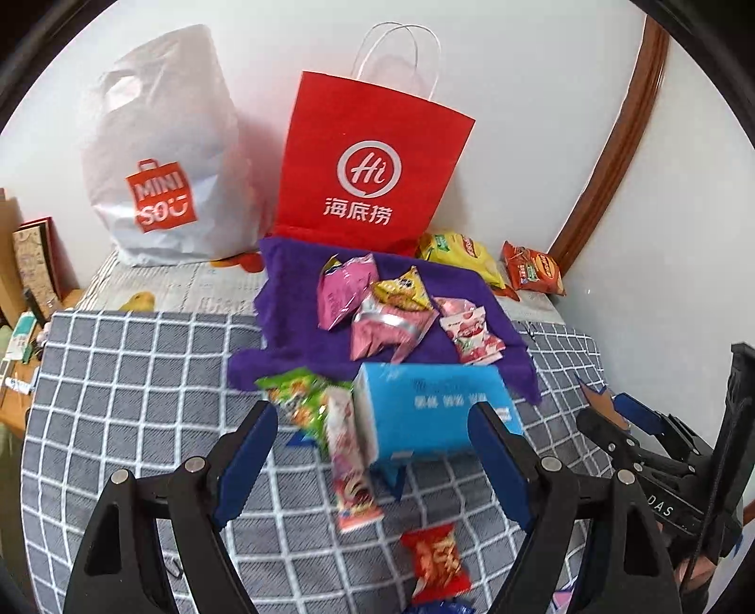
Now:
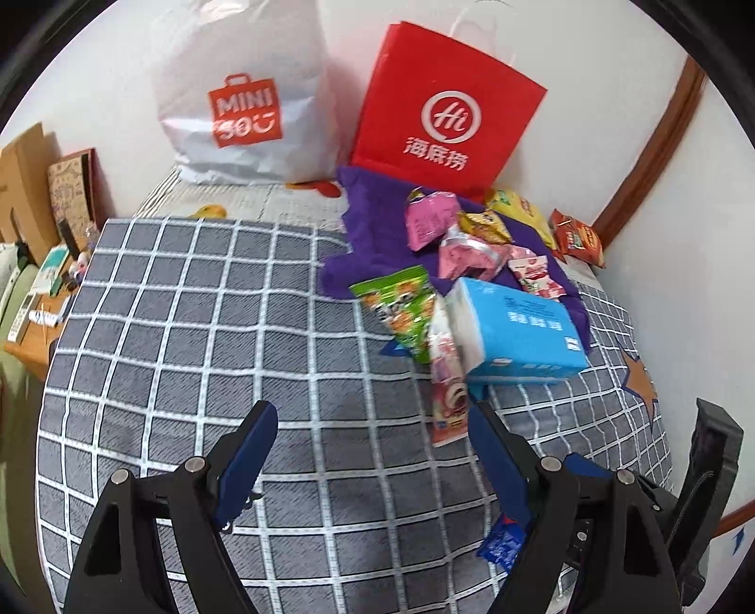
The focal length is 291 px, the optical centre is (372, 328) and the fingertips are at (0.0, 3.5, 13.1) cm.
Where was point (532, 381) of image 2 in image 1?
[456, 455]
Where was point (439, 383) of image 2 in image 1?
[337, 477]
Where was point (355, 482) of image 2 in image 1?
[262, 564]
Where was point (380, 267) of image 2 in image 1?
[279, 362]
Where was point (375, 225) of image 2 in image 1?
[289, 305]
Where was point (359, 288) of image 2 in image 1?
[262, 383]
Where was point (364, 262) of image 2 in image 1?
[262, 360]
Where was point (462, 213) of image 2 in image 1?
[376, 282]
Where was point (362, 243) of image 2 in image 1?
[267, 334]
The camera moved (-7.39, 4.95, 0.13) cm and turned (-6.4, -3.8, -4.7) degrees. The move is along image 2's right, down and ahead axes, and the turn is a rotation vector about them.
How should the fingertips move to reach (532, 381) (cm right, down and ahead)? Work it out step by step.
In image 1: (456, 455)
Lens distortion: too large to triangulate
Estimated depth ≈ 26.6 cm
Right of the camera ≈ 16.5 cm
Down from the camera ≈ 5.5 cm
Offset = (right, down, depth) − fingertips = (16.5, 5.5, 26.6) − (0.0, 3.5, 13.1) = (16.5, 2.0, 13.5) cm
Between the fingers? no
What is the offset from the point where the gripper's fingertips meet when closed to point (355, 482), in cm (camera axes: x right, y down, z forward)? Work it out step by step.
In image 1: (262, 564)
Lens distortion: too large to triangulate
Estimated depth ≈ 17.7 cm
Right of the camera ≈ -1.2 cm
Down from the camera ≈ 10.4 cm
Offset = (right, down, depth) − fingertips = (-1.2, 10.4, 17.7) − (0.0, 3.5, 13.1) = (-1.2, 6.9, 4.6) cm
Between the fingers? no
